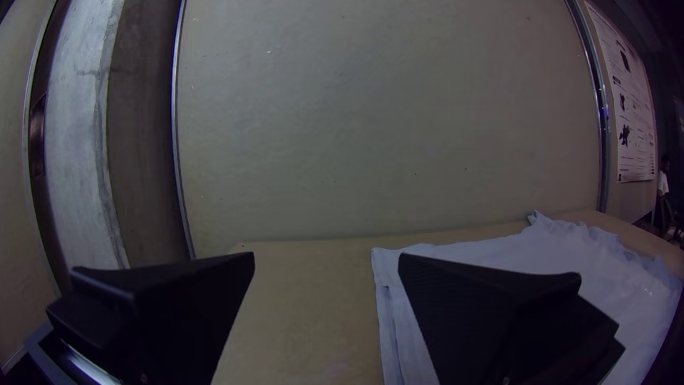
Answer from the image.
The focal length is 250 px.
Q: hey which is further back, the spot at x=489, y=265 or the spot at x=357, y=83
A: the spot at x=357, y=83
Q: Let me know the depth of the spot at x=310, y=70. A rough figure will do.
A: It's about 52 centimetres away.
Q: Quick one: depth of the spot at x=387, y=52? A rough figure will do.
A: The depth is 50 centimetres.
